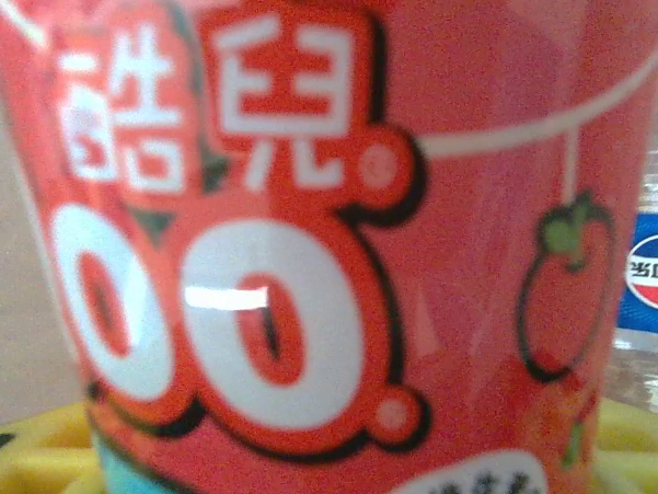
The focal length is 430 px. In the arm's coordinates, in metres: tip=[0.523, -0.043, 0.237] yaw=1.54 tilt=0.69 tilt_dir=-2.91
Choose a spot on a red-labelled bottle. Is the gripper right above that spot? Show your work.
Red-labelled bottle: pixel (327, 248)
Where the gripper would land: (354, 390)
Error right in the picture ≈ 0.008 m (as if seen from straight overhead; perspective puts the point's pixel left of the landing spot)
Error up in the picture ≈ 0.022 m
Picture right, in the arm's axes = (cos(yaw), sin(yaw)) = (cos(1.54), sin(1.54)) = (0.031, 1.000)
Picture up, in the arm's axes = (-sin(yaw), cos(yaw)) = (-1.000, 0.031)
Move = error right × picture right + error up × picture up = 0.008 × (0.031, 1.000) + 0.022 × (-1.000, 0.031) = (-0.022, 0.009) m
New position = tip + move = (0.523, -0.043) + (-0.022, 0.009) = (0.501, -0.034) m
Distance to move = √((-0.022)² + 0.009²) = 0.024 m
Lined up (within 0.02 m)? 0.024 ≥ 0.02, so no
